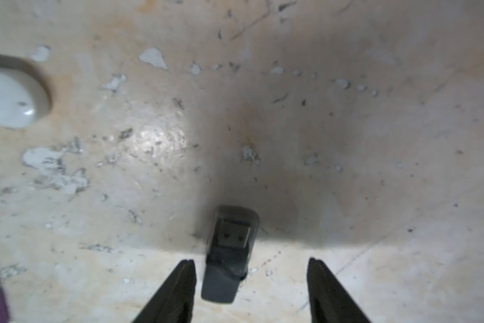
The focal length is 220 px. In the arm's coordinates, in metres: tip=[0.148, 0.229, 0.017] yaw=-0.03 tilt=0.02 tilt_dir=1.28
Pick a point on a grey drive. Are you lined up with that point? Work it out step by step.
Grey drive: pixel (227, 261)
Going straight down, the gripper lands at: (242, 264)
Gap right in the image ≈ -0.007 m
Gap up in the image ≈ 0.002 m
Image right, in the arm's axes = (cos(yaw), sin(yaw)) = (cos(-0.03), sin(-0.03)) = (1.000, -0.030)
Image up, in the arm's axes = (-sin(yaw), cos(yaw)) = (0.030, 1.000)
Move = gap right × image right + gap up × image up = -0.007 × (1.000, -0.030) + 0.002 × (0.030, 1.000) = (-0.007, 0.002) m
New position = tip + move = (0.148, 0.229) + (-0.007, 0.002) = (0.141, 0.231) m
Length of the move = √((-0.007)² + 0.002²) = 0.007 m
Lined up (within 0.02 m)? 0.007 < 0.02, so yes
